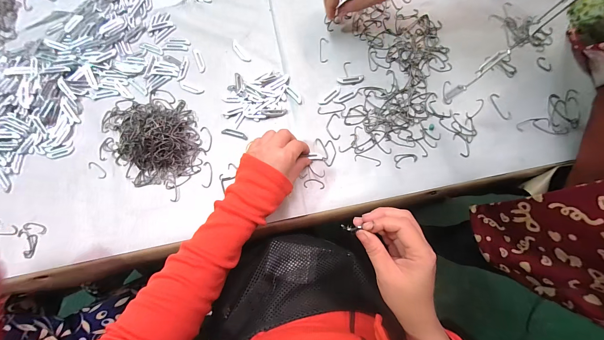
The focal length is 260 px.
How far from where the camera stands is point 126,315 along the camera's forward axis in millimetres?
263

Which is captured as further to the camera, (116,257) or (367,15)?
(367,15)

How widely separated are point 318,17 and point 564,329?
1.56 meters

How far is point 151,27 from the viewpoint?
0.42m

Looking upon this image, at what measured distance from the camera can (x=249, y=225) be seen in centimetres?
30.4

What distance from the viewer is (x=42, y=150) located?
1.298 ft

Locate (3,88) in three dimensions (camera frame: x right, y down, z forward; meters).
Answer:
(-0.455, -0.124, 0.392)

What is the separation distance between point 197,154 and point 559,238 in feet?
1.53

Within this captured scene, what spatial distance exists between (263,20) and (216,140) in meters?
0.21

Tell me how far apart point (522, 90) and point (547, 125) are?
64mm

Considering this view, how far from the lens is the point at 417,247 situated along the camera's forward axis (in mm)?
257

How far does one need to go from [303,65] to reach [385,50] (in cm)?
13.3

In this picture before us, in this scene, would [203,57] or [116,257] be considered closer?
[116,257]

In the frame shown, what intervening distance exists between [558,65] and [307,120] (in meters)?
0.40

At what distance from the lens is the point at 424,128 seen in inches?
15.36

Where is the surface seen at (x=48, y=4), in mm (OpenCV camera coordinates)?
(-423, -275, 428)

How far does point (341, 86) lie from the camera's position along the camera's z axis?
402 millimetres

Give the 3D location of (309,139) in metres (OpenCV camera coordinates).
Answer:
(0.012, -0.046, 0.390)

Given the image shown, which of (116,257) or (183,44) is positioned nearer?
(116,257)

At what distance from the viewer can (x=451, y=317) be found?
1.11m

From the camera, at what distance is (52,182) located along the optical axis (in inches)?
15.40
